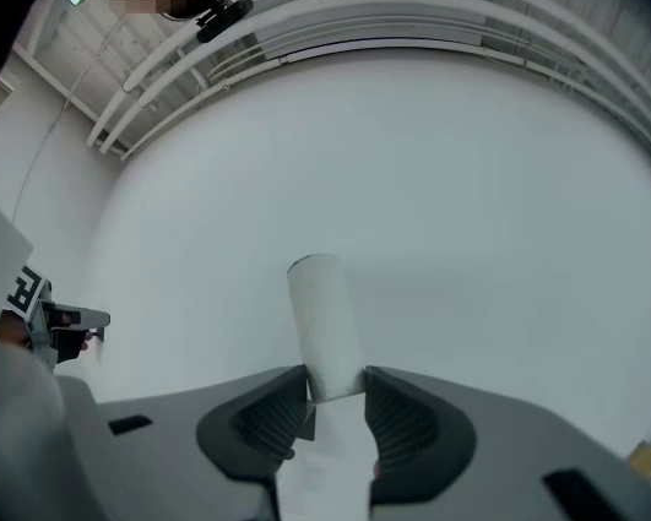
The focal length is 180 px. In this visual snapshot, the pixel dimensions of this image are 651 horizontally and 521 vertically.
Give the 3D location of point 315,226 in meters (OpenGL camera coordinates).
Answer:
(-0.021, 0.073, -0.389)

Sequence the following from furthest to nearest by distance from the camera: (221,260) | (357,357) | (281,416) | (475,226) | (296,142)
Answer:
(296,142)
(221,260)
(475,226)
(357,357)
(281,416)

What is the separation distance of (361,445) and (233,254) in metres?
0.484

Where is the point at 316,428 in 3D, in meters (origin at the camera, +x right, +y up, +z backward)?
(-0.020, -0.309, -0.264)

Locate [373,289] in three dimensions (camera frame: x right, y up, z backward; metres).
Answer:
(0.085, -0.052, -0.319)

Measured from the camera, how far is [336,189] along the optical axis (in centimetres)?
40.7

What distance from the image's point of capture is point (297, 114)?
0.563m

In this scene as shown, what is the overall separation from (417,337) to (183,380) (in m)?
0.564

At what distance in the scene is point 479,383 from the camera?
0.218 m

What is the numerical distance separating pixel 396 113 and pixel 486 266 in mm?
497

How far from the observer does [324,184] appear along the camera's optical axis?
0.421 meters

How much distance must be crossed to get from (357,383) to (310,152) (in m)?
0.529

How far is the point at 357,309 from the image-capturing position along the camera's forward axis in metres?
0.315

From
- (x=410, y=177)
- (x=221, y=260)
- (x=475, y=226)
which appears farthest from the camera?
(x=221, y=260)

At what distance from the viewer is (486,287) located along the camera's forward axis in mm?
267

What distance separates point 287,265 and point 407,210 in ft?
0.887

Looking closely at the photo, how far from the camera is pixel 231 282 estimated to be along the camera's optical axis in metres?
0.400

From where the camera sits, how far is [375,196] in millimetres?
377

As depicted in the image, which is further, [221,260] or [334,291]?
[221,260]

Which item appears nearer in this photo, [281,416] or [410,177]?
[281,416]

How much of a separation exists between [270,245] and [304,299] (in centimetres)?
30.9

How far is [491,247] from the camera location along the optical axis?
0.935ft
